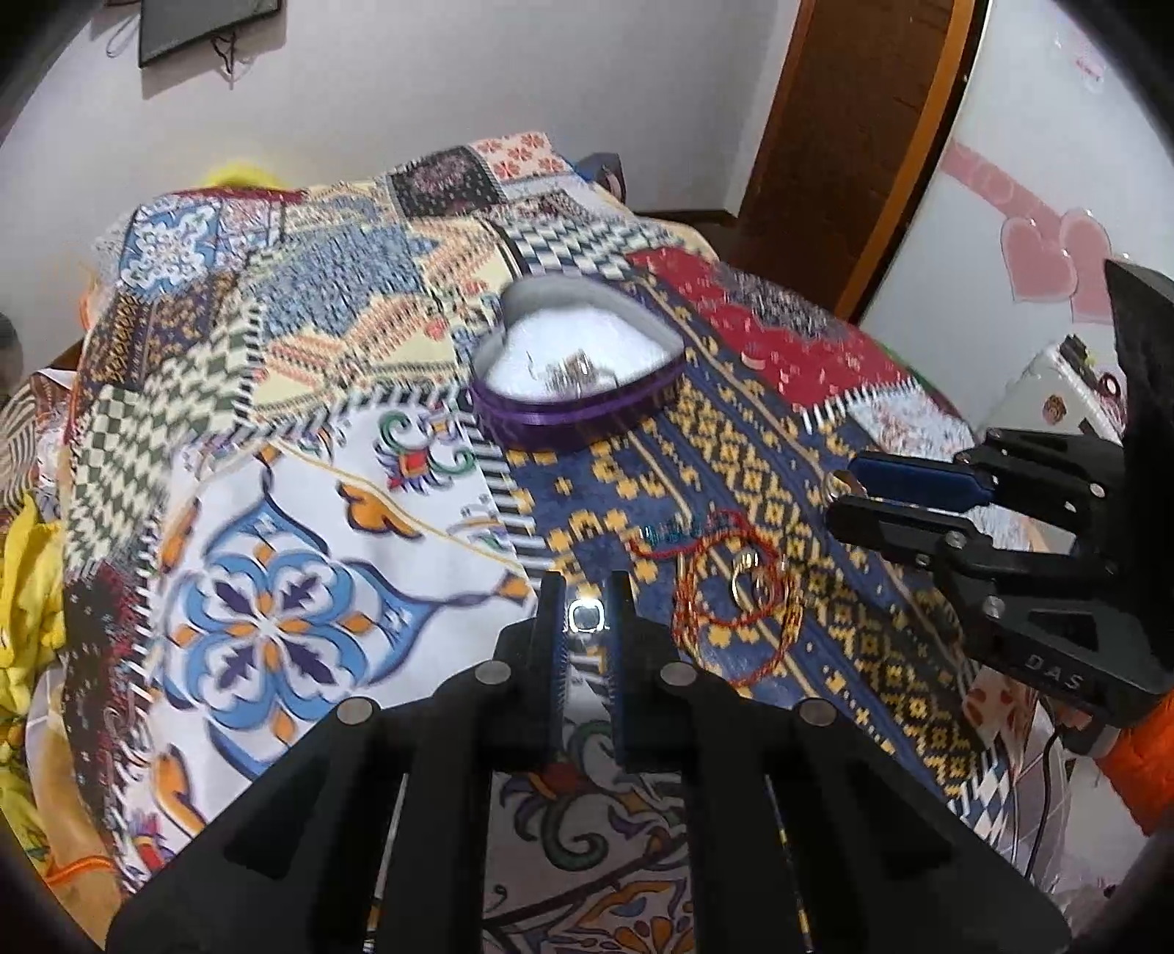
The estimated width of the purple heart-shaped jewelry box at column 560, row 422 is 9.6 centimeters.
Of the patchwork bedspread at column 295, row 521 and the purple heart-shaped jewelry box at column 560, row 422, the camera is farther from the purple heart-shaped jewelry box.
